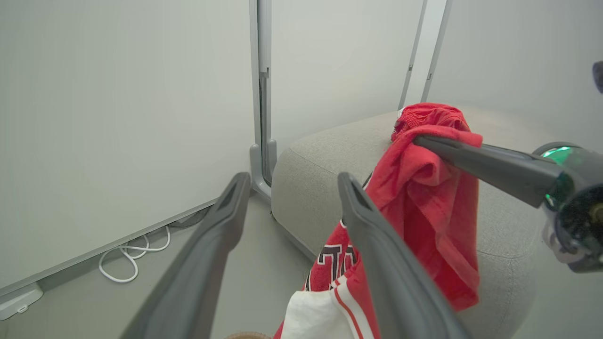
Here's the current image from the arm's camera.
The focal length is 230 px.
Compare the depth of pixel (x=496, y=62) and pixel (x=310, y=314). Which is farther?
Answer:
Pixel (x=496, y=62).
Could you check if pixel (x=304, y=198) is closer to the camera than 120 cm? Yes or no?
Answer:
Yes.
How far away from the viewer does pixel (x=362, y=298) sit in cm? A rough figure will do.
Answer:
19 cm.
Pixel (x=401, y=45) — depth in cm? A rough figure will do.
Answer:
129 cm.
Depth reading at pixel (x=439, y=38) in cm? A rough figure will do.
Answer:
130 cm.
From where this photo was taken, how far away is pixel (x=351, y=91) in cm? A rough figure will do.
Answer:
113 cm.
